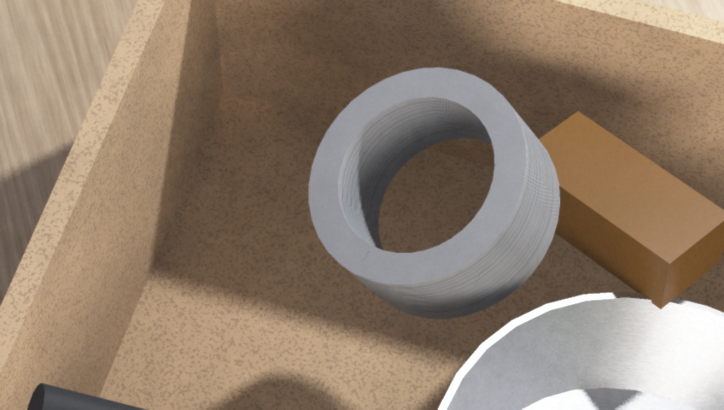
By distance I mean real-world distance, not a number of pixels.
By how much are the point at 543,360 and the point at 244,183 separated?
248 millimetres

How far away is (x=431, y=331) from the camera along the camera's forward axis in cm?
105.9

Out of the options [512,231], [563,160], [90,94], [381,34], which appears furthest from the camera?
[90,94]

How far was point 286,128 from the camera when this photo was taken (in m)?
1.119

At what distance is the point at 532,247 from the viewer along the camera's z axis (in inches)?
35.87

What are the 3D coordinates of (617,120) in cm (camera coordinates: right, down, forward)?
(13.0, -4.3, 103.0)

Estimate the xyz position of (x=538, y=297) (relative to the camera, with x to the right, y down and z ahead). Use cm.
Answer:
(9.3, 4.9, 106.9)

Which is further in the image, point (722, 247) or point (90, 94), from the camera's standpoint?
point (90, 94)

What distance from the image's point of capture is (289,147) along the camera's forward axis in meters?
1.113

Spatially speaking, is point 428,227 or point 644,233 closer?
point 644,233

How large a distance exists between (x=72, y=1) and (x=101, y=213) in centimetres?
25.2

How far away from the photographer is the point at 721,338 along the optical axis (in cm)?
93.9

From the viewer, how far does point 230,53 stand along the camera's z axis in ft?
3.578

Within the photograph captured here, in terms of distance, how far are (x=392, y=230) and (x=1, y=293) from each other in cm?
21.1

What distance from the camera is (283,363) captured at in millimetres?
1049

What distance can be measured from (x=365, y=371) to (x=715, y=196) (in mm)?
206

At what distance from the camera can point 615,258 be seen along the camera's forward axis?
3.061 ft

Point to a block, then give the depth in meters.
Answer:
[631,212], 0.925 meters
